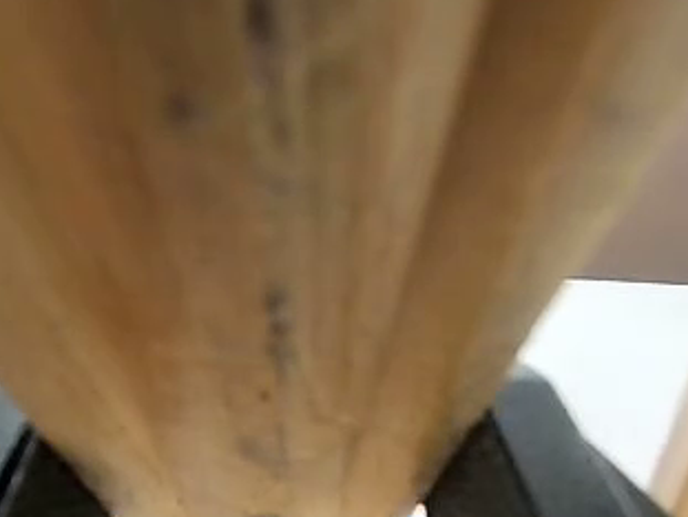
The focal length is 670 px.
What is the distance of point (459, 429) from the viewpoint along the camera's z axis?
0.071 metres

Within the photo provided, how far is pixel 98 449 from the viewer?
65mm

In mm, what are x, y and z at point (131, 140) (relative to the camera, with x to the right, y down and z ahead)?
(-13, -7, 42)

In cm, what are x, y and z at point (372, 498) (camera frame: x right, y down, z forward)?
(0.3, 2.8, 7.6)

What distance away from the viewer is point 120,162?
0.043 metres

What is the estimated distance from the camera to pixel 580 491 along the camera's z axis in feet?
0.206

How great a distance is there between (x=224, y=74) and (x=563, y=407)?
52mm

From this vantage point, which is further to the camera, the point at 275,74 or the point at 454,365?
the point at 454,365

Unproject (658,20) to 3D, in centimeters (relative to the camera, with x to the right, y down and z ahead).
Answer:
(1.8, -1.4, 4.2)

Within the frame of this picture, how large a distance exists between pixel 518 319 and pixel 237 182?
2.9cm

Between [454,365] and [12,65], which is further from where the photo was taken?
[454,365]

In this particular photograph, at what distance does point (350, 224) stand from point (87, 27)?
2.1 cm

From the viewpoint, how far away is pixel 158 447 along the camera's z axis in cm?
6.4

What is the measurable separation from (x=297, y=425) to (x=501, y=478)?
0.021 meters

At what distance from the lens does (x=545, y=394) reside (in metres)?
0.074

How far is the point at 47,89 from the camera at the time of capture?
0.040m

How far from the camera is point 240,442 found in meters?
0.063

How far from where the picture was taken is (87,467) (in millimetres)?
68

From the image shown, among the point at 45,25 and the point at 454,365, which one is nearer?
the point at 45,25

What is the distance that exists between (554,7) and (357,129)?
0.013 metres
